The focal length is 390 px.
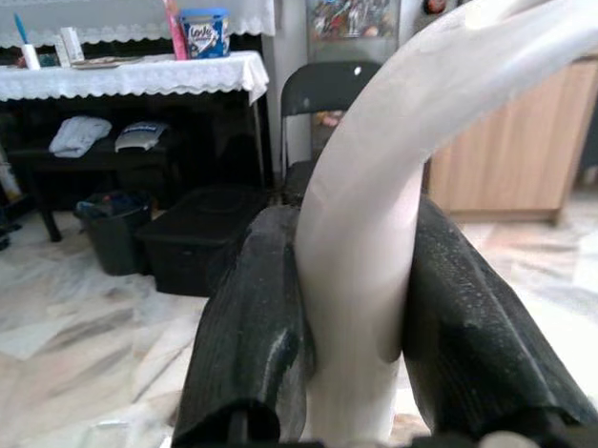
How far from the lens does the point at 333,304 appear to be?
6.6 cm

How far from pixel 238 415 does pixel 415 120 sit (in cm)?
7.8

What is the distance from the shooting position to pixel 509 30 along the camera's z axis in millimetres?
82

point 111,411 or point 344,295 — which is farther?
point 111,411

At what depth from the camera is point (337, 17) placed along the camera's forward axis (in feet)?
5.225

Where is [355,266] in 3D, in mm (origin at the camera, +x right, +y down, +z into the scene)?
(9, 7, 64)

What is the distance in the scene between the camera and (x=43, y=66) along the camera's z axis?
60.01 inches

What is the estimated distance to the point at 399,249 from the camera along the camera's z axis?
0.066 metres

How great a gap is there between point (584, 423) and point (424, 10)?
1.927 metres

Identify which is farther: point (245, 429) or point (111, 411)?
point (111, 411)

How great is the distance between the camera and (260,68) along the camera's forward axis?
58.29 inches

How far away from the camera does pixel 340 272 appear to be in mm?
64

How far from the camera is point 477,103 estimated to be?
91 mm

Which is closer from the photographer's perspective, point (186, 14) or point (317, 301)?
point (317, 301)

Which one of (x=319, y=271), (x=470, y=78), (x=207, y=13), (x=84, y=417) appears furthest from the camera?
(x=207, y=13)

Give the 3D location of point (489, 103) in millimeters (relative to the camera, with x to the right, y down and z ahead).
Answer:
(46, -29, 93)

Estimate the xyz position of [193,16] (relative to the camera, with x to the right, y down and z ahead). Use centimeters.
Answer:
(-37.2, -73.0, 133.9)

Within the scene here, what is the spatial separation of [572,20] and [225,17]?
150.0 cm

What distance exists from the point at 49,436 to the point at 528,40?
1183 millimetres

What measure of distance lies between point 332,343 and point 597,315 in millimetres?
1449

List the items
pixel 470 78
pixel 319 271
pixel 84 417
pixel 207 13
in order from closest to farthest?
pixel 319 271
pixel 470 78
pixel 84 417
pixel 207 13

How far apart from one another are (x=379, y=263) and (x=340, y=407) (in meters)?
0.036

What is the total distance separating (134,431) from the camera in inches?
36.33
